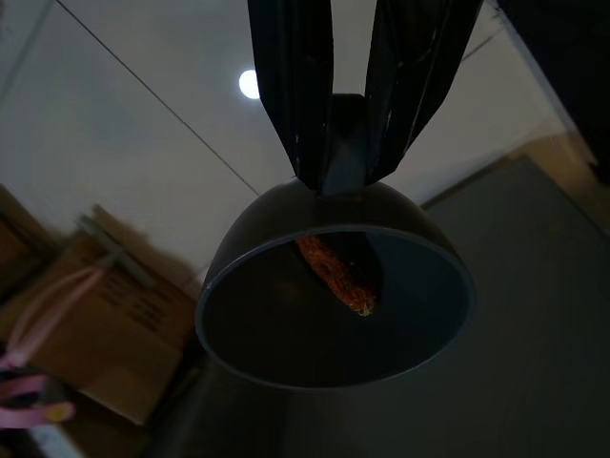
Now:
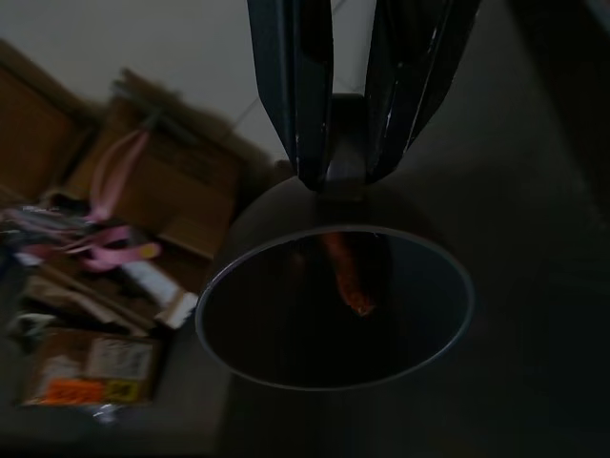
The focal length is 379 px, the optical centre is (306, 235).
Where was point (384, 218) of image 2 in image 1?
on the gripper
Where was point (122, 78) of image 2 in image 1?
[91, 214]
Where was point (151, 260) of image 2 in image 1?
[59, 423]
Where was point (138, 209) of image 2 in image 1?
[65, 356]
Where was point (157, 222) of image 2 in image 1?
[83, 374]
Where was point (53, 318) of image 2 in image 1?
out of view
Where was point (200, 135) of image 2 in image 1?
[159, 277]
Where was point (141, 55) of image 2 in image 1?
[115, 197]
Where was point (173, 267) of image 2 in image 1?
[87, 432]
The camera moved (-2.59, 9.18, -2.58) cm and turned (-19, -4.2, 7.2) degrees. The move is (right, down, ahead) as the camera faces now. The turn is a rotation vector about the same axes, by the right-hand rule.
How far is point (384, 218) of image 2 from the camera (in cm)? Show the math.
Same point in image 1: it moves with the camera, so can't triangulate
Depth ≈ 10.0 cm
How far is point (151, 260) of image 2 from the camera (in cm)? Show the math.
Same point in image 1: (59, 423)
Lens distortion: small
Corrected for the turn = (59, 423) rotated by (19, 4.2, -7.2) degrees = (134, 303)
Disparity in y = 303 - 260 = 43 px
Pixels from centre = 303 - 235 = 68 px
Depth = (focal length * move down - pixels from centre * move ahead) / disparity = (379 * 9.18 - 68 * (-2.58)) / 43 = (3479.22 - (-175.44)) / 43 = 3654.66 / 43 = 85.0 cm
